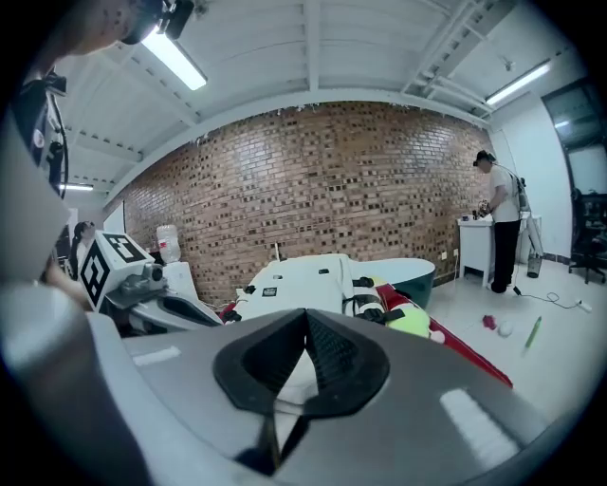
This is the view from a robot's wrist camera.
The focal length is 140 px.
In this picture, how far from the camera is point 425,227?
About 1.39 metres
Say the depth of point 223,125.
About 1.37 metres
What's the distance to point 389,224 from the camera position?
About 1.40 metres
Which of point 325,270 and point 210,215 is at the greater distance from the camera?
Point 210,215
